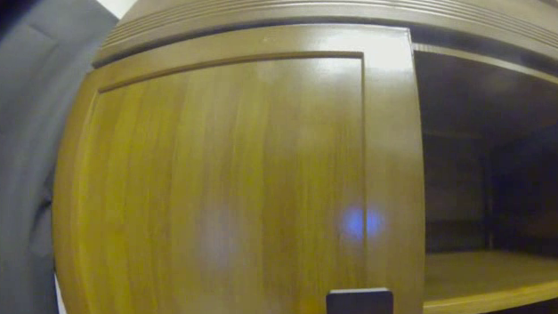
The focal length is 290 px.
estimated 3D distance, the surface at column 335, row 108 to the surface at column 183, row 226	12.3 cm
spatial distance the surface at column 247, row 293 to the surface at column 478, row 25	30.5 cm
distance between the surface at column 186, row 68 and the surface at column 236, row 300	18.4 cm
